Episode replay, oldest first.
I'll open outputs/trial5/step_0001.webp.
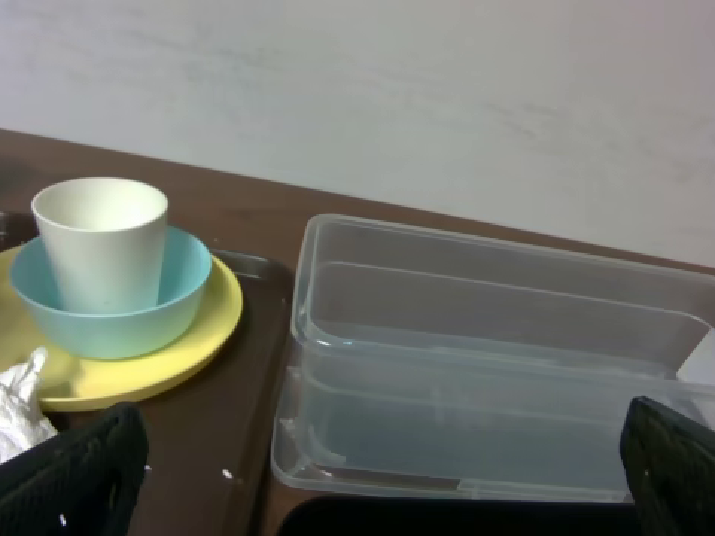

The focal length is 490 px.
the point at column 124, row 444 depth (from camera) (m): 0.090
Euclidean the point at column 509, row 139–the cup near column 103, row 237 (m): 0.450
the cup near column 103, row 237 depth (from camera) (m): 0.284
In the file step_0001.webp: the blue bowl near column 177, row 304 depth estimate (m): 0.301
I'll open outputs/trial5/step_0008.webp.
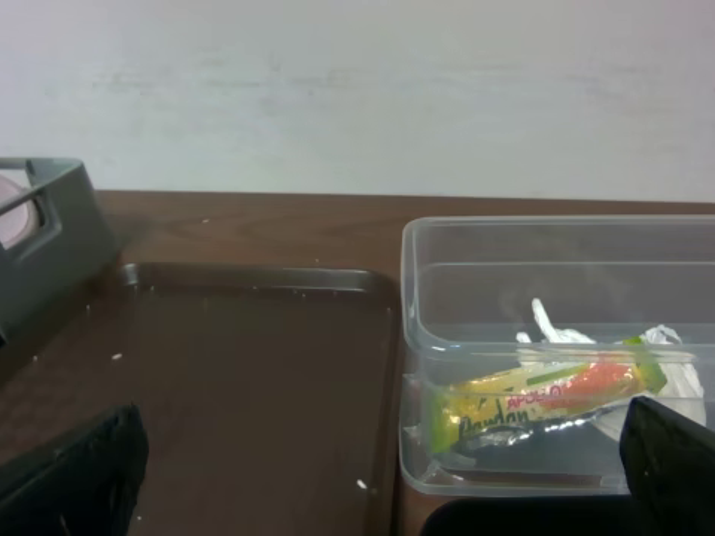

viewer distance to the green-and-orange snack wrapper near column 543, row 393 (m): 0.277
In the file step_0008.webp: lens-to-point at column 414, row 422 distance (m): 0.299
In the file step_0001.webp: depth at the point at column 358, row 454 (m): 0.264
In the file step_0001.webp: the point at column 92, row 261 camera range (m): 0.294
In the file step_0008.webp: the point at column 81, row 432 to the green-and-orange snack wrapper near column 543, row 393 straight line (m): 0.254
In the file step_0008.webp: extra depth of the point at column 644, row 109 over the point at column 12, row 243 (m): 0.128
